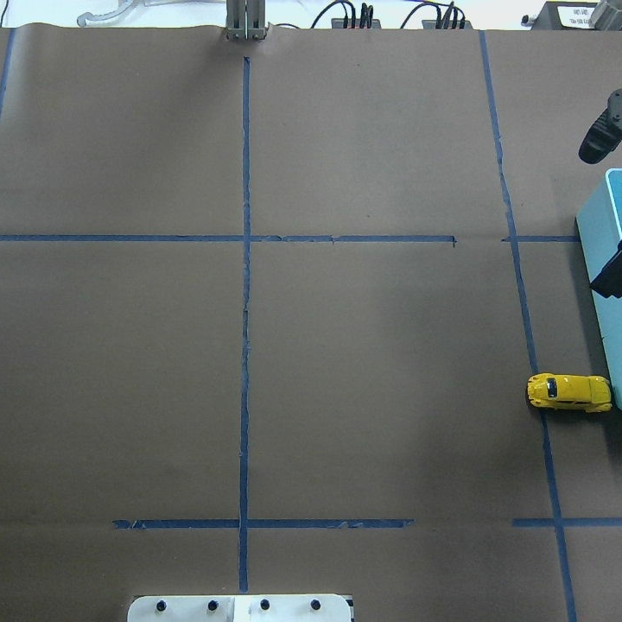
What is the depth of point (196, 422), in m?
0.80
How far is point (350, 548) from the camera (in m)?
0.74
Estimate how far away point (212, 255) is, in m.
0.89
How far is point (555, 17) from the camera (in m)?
1.10
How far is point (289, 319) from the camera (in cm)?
85.5
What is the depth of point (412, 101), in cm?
98.5
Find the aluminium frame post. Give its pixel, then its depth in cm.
(245, 20), 99.2 cm
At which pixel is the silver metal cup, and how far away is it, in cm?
(606, 15), 107.6 cm
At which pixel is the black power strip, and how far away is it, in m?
(366, 20), 1.123 m
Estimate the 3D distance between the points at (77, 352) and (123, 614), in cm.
33.7
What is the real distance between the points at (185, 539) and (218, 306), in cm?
31.2
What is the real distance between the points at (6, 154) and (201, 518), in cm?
62.7
